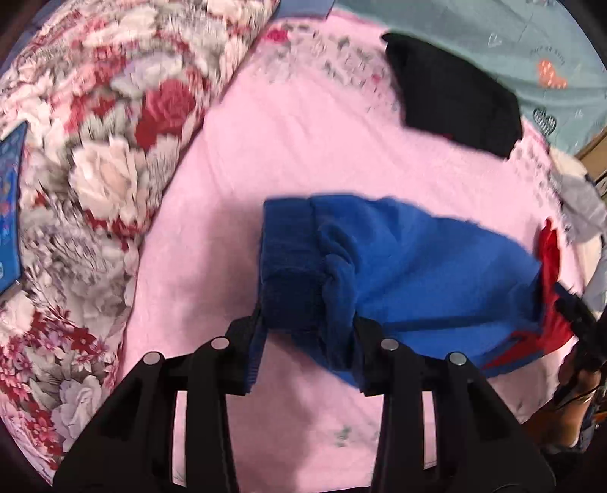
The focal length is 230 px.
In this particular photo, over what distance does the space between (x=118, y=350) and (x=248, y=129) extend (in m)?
0.256

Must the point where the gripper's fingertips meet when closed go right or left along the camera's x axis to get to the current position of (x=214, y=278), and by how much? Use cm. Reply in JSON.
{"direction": "left", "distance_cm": 7.3}

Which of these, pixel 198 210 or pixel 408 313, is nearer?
pixel 408 313

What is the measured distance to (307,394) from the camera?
5.94 inches

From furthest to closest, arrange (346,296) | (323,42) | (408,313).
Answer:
1. (323,42)
2. (408,313)
3. (346,296)

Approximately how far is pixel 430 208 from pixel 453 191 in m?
0.062

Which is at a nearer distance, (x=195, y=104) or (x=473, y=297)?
(x=473, y=297)

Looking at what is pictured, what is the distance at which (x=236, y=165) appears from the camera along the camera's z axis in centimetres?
22.0

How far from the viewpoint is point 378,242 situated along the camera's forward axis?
12.5 centimetres

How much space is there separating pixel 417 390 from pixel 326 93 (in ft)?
1.094

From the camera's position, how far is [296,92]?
0.874ft

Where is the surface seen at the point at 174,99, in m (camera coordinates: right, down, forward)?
(-0.115, -0.127, 0.156)

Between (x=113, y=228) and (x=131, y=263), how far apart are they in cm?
3.8

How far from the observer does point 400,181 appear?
251mm

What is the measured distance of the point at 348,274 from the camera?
96 mm

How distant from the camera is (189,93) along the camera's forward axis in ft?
0.563

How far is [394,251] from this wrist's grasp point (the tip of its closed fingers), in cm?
6.3

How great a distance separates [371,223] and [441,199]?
0.631ft

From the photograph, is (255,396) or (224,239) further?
(224,239)

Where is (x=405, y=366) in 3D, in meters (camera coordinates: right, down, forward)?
(0.028, 0.034, 0.053)

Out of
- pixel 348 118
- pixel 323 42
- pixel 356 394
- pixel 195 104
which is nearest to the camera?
pixel 356 394

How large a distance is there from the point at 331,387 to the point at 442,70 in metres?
0.435

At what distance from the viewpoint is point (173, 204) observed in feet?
0.636

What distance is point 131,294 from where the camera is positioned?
150 millimetres

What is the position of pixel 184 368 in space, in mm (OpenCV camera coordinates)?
(-39, 42, 61)

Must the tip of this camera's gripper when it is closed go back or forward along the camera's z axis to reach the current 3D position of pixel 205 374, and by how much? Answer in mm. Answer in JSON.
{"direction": "back", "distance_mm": 76}

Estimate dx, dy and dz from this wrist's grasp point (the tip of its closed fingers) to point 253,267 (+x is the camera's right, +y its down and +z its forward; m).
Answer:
(-0.041, -0.013, 0.060)
